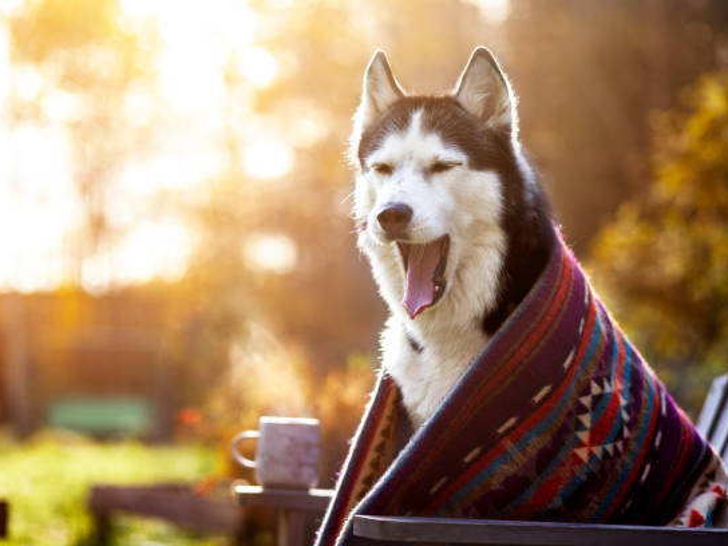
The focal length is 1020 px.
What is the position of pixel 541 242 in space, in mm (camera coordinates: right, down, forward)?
(506, -86, 2901)

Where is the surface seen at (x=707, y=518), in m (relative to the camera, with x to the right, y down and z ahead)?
(0.88, 0.63, 2.59)

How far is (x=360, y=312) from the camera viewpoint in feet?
59.9

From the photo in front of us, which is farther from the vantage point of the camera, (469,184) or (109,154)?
(109,154)

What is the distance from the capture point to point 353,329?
18.3 m

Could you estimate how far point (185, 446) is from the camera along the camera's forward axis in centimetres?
1622

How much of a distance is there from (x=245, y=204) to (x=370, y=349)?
354cm

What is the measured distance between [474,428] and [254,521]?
4.23m

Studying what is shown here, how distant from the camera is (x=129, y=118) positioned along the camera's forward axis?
62.7 feet

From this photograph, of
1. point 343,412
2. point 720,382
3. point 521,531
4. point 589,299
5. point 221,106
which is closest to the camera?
point 521,531

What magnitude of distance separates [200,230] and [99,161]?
322 cm

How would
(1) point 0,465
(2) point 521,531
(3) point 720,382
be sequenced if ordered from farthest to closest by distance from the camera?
1. (1) point 0,465
2. (3) point 720,382
3. (2) point 521,531

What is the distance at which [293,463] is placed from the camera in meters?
3.41

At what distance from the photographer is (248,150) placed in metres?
17.7

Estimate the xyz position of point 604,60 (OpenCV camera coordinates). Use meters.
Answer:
(4.82, -4.26, 20.43)

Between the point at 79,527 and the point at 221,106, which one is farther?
the point at 221,106

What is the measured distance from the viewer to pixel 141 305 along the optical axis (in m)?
19.5

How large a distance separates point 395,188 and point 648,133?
60.8ft

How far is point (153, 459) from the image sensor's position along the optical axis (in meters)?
13.6

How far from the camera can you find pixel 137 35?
16.3m

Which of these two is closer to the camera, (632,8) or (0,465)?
(0,465)

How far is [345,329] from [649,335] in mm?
8049

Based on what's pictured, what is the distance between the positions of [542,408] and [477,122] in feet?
3.30
